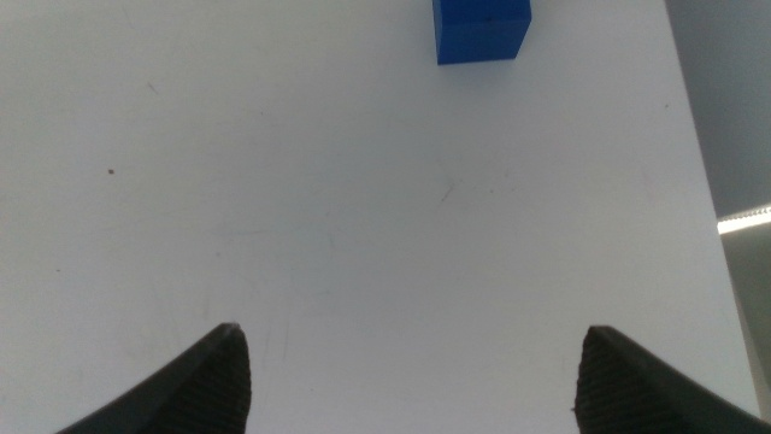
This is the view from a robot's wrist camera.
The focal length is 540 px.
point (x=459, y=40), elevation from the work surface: 3.1 centimeters.
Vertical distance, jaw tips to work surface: 21.9 centimeters.
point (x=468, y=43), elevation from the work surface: 2.5 centimeters.
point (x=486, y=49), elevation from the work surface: 1.6 centimeters.
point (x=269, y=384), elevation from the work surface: 0.0 centimeters.
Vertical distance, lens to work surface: 34.1 centimeters.
